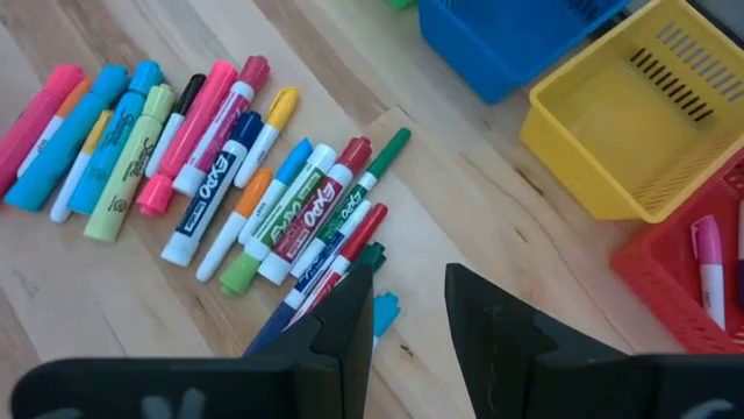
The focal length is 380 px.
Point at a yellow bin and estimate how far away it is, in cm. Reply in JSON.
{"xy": [634, 127], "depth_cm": 30.5}
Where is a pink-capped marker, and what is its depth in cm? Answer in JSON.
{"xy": [703, 228], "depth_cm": 28.1}
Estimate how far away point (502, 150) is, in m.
0.298
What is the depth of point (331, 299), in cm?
8.1
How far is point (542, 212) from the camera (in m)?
0.286
